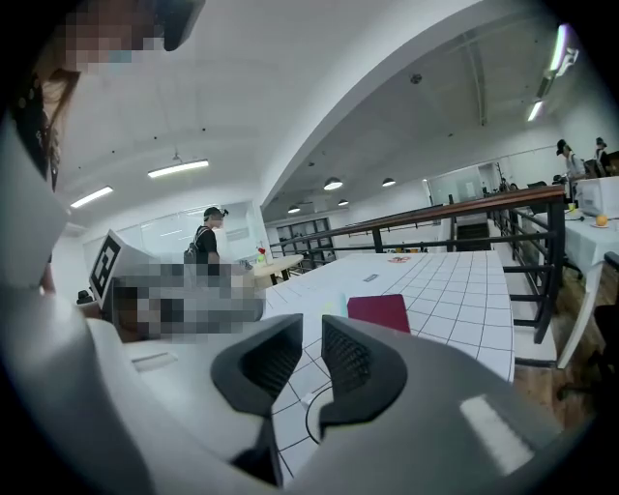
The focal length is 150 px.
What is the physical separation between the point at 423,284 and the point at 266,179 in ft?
11.304

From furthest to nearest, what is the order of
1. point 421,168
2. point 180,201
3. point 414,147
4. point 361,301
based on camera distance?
point 421,168 > point 414,147 > point 180,201 > point 361,301

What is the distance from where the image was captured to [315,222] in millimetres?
6566

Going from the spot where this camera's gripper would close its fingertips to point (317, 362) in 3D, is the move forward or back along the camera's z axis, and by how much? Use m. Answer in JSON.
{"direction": "forward", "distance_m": 0.154}

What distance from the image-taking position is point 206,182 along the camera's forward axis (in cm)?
309.0

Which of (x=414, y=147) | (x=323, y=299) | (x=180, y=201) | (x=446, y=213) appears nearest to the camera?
(x=323, y=299)

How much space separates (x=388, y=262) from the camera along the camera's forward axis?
2.515 feet

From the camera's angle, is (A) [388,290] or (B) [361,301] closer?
(B) [361,301]

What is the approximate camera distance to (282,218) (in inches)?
227.64

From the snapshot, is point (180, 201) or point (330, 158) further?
point (330, 158)

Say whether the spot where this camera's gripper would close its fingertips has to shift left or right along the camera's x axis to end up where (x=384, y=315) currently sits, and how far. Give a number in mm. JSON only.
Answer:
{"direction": "right", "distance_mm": 178}

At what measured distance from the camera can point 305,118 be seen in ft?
4.815

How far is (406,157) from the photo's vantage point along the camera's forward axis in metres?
4.366

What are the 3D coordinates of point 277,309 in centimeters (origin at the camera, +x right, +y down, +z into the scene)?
(-13.7, 26.3, 54.6)

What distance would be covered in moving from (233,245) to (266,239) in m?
0.940

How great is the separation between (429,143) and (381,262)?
5510 millimetres

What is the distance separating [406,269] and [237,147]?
4.077 metres

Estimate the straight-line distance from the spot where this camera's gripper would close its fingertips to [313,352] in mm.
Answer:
272

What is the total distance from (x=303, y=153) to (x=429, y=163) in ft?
16.864

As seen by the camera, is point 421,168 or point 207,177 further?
point 421,168

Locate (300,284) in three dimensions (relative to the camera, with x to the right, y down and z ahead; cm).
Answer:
(-6.1, 22.5, 78.6)

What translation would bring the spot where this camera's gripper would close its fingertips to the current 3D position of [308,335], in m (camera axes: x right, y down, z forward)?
(-0.002, 0.195, 0.249)

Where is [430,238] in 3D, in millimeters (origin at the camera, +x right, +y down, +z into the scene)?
(4322, -210, 4414)

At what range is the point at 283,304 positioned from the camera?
1.941 feet

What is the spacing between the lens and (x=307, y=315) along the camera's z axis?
0.463 meters

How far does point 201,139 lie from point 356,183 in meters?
5.917

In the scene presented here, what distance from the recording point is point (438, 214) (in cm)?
70.3
